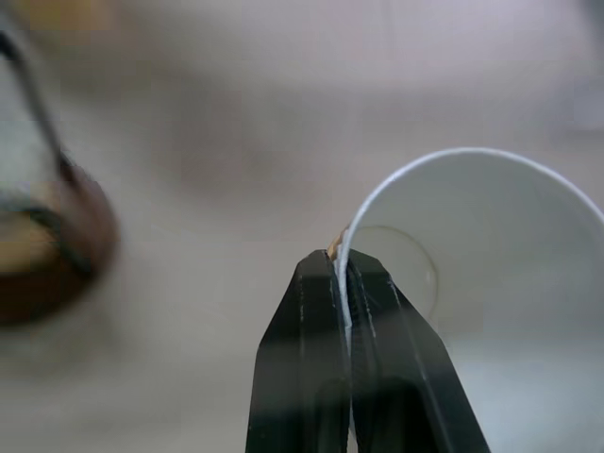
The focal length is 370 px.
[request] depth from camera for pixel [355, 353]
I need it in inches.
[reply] 2.6 in
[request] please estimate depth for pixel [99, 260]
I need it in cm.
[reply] 23.0 cm
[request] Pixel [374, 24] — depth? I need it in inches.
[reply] 16.6 in
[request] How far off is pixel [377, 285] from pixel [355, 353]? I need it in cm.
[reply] 1.4 cm
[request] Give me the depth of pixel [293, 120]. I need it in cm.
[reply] 32.9 cm
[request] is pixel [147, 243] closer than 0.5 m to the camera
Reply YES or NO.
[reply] YES
